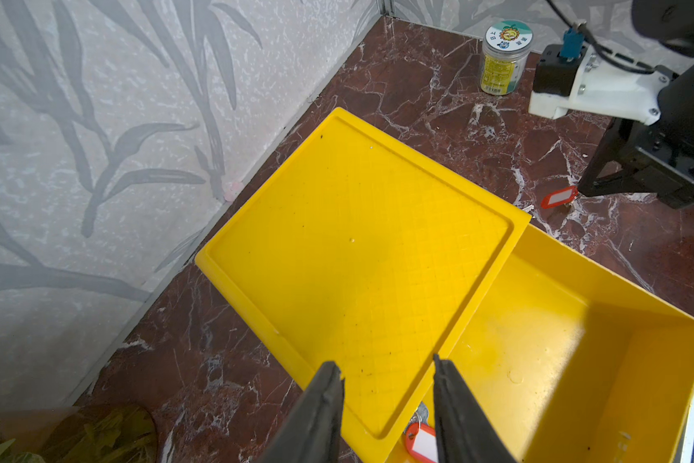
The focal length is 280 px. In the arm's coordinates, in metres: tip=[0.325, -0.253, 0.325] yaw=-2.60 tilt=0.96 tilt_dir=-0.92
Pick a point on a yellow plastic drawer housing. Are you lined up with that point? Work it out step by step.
Yellow plastic drawer housing: at (356, 261)
Spot straight below the gripper: (408, 373)
Gap right in the image ≈ -0.037 m
Gap up in the image ≈ 0.072 m
Image right, in the arm's axes = (cos(yaw), sin(yaw)) = (cos(-2.60), sin(-2.60)) = (-0.857, -0.516)
Image up, in the arm's axes = (-sin(yaw), cos(yaw)) = (0.516, -0.857)
Move = gap right * image right + gap up * image up = -0.037 * (-0.857, -0.516) + 0.072 * (0.516, -0.857) = (0.069, -0.043) m
Target = tip + move = (0.325, -0.253) + (0.069, -0.043) = (0.394, -0.296) m
Distance to move = sqrt(0.069^2 + (-0.043)^2) = 0.081 m
Lined up (within 0.02 m)? 0.081 >= 0.02, so no
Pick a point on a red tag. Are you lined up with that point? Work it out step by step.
Red tag: at (565, 195)
Spot straight below the gripper: (408, 373)
Gap right in the image ≈ 0.231 m
Gap up in the image ≈ 0.221 m
Image right, in the arm's axes = (cos(yaw), sin(yaw)) = (cos(-2.60), sin(-2.60)) = (-0.857, -0.516)
Image up, in the arm's axes = (-sin(yaw), cos(yaw)) = (0.516, -0.857)
Move = gap right * image right + gap up * image up = 0.231 * (-0.857, -0.516) + 0.221 * (0.516, -0.857) = (-0.084, -0.309) m
Target = tip + move = (0.325, -0.253) + (-0.084, -0.309) = (0.241, -0.562) m
Distance to move = sqrt((-0.084)^2 + (-0.309)^2) = 0.320 m
Lined up (within 0.02 m)? 0.320 >= 0.02, so no
